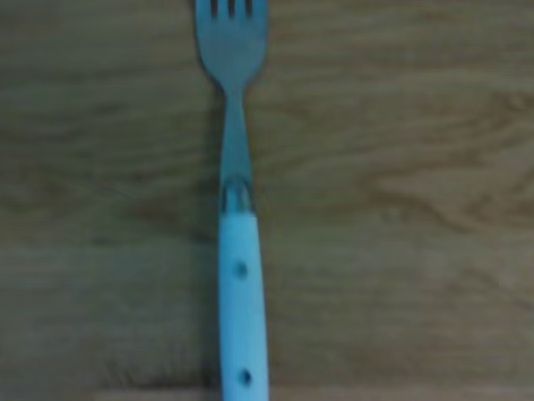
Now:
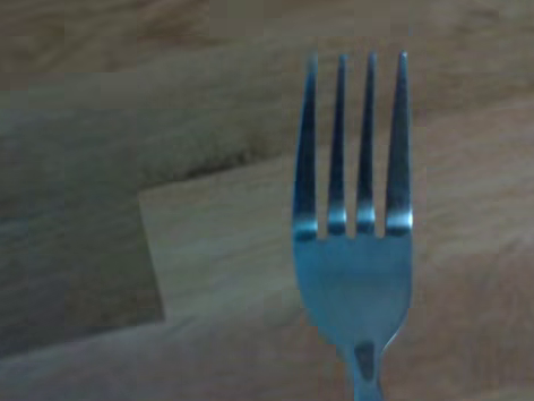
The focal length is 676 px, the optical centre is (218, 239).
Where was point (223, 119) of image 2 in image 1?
[198, 331]
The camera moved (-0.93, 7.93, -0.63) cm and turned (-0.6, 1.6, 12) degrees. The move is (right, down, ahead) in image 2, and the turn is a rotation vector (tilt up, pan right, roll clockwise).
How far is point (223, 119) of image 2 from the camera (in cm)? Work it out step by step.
In image 1: (198, 331)
Lens distortion: small
Corrected for the turn = (198, 331) rotated by (0.6, -1.6, -12) degrees = (198, 328)
Shift in y = 328 - 119 = 209 px
Pixels from centre = 328 - 239 = 89 px
Depth = (focal length * move down - pixels from centre * move ahead) / shift = (676 * 7.93 - 89 * (-0.63)) / 209 = (5360.68 - (-56.07)) / 209 = 5416.75 / 209 = 25.9 cm
